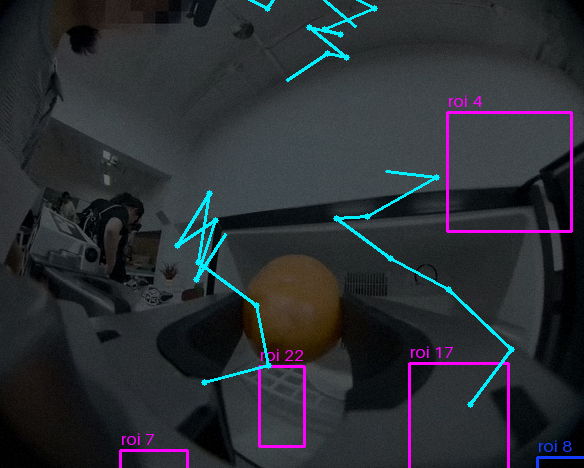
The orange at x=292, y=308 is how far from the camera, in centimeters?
Close to 8.0 centimetres.

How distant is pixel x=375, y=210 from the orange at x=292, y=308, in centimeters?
Roughly 11.1 centimetres in a straight line.

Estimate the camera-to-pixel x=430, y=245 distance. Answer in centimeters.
I'd estimate 15.9 centimetres.

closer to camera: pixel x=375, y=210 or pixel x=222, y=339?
The nearer one is pixel x=222, y=339.

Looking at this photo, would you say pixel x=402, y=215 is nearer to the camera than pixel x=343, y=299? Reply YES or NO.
NO

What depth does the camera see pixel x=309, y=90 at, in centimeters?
It's 114.3 centimetres away.

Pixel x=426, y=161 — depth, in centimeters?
I'd estimate 62.3 centimetres.

